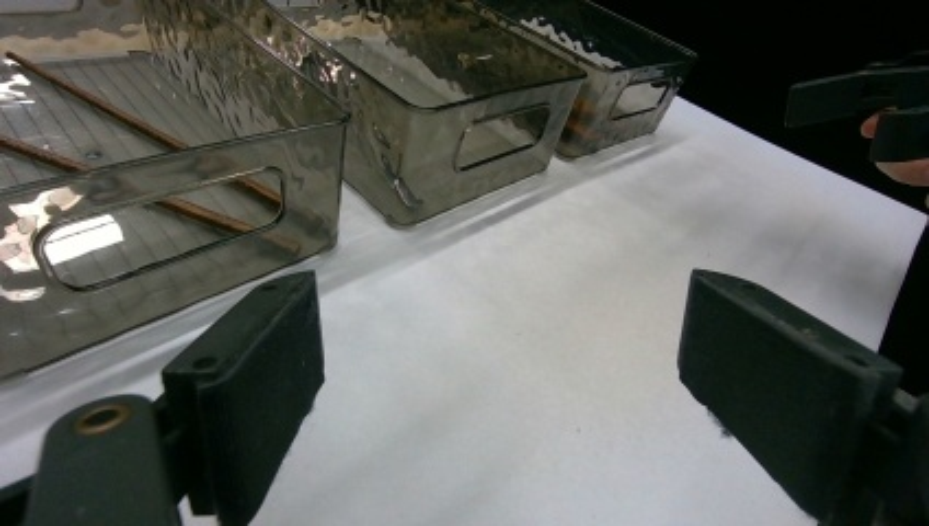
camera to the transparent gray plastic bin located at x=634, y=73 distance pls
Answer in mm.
360 millimeters
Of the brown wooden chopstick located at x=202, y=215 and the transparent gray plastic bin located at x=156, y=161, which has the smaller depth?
the transparent gray plastic bin
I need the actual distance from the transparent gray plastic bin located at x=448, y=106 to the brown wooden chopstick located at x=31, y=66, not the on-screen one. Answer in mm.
285 millimeters
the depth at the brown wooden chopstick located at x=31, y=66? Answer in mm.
306 millimeters
